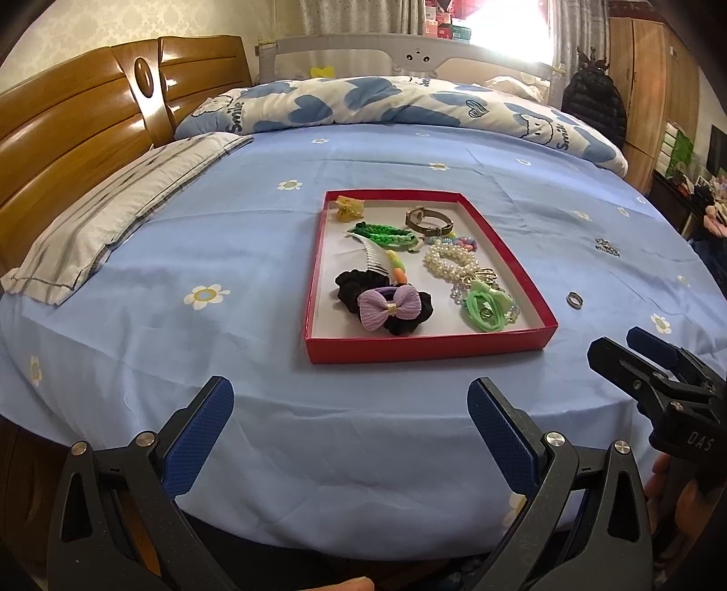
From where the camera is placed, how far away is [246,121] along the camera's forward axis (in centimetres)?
78.5

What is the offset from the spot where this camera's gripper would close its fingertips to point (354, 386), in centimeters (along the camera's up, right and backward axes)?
(-2.7, 0.3, -6.5)

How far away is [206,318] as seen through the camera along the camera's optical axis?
0.24 m

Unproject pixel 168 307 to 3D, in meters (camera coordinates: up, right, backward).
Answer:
(-0.008, -0.195, -0.254)

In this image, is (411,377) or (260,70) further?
(260,70)

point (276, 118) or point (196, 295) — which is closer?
point (196, 295)

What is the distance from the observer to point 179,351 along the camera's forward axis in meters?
0.22

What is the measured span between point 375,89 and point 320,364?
100.7 cm

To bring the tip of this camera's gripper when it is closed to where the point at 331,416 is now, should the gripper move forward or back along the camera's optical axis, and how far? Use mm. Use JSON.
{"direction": "forward", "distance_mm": 47}

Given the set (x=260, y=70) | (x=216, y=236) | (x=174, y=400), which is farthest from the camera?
(x=260, y=70)

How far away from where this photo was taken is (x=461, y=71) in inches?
47.73

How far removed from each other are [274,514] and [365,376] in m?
0.12

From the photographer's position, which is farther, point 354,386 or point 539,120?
point 539,120

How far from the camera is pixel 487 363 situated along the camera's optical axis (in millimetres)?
205

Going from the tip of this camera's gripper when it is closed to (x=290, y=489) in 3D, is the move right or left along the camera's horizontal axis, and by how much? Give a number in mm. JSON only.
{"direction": "left", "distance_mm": 39}

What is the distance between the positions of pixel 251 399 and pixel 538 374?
0.23 m

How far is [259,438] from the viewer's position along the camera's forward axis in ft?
0.55

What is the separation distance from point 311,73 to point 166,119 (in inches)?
38.75

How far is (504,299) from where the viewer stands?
0.753 ft

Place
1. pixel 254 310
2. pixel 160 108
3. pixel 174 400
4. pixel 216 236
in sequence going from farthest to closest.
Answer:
pixel 160 108 → pixel 216 236 → pixel 254 310 → pixel 174 400

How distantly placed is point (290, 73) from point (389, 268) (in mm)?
1795

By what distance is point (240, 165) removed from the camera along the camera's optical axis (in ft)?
1.98

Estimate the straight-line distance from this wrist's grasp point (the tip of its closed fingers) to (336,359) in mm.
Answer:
76

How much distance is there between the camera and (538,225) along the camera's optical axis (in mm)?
384

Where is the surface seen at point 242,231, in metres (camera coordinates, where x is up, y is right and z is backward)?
(0.097, -0.154, -0.370)

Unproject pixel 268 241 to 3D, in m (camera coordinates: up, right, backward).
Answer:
(0.076, -0.106, -0.348)

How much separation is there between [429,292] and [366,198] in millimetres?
211
